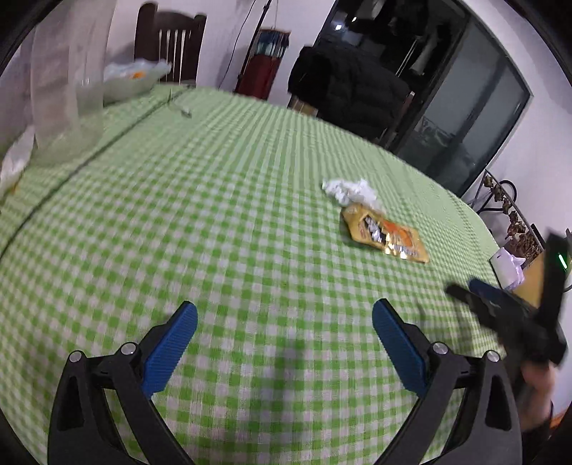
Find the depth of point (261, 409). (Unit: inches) 4 inches
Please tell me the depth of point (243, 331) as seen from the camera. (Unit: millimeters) 127 millimeters
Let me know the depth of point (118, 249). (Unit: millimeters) 125 millimeters
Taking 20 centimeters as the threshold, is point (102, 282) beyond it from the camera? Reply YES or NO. NO
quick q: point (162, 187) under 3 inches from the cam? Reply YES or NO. NO
